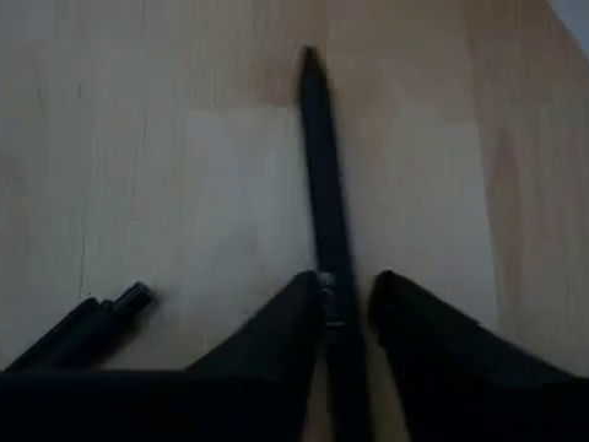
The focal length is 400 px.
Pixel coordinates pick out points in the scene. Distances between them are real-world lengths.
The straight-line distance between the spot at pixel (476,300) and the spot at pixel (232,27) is 9.5 centimeters.
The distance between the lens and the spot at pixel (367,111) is 10.0 centimeters.
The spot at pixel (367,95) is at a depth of 10.2 centimeters.
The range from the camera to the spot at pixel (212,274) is 9.2 centimeters.
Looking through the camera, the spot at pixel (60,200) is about 9.8 centimeters away.
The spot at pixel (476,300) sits 9.5 centimeters from the camera.
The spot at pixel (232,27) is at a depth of 10.8 centimeters.
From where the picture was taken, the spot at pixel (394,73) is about 10.5 centimeters away.
